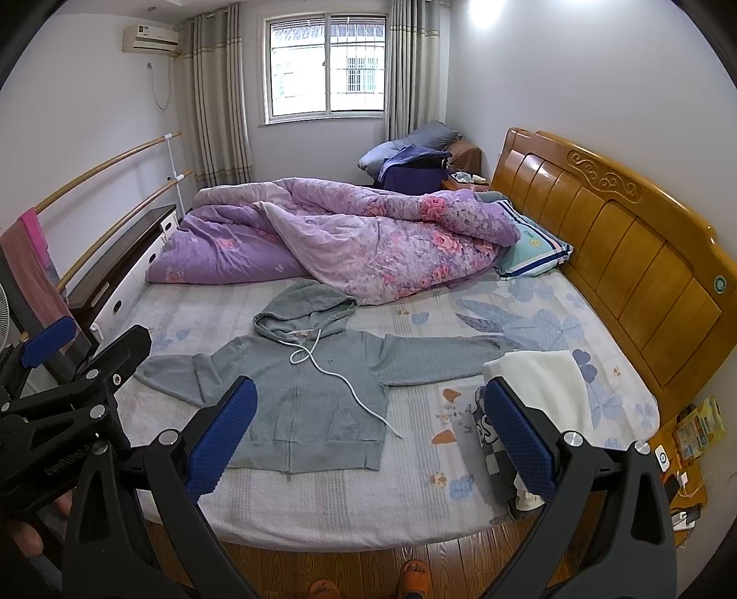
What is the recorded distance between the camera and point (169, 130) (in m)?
2.240

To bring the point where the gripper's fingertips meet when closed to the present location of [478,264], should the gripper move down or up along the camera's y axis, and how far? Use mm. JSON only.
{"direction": "up", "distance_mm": 184}

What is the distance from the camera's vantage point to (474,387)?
745 mm

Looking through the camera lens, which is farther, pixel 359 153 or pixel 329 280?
pixel 359 153

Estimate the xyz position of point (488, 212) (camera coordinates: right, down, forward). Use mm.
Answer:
(480, -355, 1023)

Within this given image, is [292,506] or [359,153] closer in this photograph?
[292,506]

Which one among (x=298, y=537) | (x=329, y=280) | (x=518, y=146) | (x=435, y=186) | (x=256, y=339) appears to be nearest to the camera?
(x=298, y=537)

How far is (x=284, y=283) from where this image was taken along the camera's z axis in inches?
42.93

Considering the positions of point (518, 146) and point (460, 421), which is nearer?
point (460, 421)

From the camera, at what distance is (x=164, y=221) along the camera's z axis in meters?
2.018

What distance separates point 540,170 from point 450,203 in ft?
2.600

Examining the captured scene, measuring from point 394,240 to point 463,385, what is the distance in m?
0.606

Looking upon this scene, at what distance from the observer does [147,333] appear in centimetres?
12.0

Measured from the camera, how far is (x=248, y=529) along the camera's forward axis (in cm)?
43.7

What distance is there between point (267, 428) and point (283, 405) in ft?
0.257

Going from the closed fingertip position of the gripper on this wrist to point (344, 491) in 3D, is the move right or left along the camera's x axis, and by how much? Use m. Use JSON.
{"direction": "left", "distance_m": 0.054}

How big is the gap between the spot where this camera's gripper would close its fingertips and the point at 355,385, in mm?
650

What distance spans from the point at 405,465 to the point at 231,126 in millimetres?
3571

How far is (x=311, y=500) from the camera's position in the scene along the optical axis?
1.671 feet

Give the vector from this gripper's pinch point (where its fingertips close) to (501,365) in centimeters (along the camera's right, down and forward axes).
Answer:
(29.5, 10.5, 43.9)

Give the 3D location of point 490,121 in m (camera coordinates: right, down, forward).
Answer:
(1.035, -1.520, 1.891)

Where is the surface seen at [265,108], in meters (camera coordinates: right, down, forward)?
(-1.197, -2.248, 2.593)

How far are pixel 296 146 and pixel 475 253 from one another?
2782 mm

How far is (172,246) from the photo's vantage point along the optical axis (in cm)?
112.9

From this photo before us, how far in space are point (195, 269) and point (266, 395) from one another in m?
0.701

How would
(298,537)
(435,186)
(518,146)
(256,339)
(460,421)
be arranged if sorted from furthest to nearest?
(435,186), (518,146), (256,339), (460,421), (298,537)

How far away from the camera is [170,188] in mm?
2240
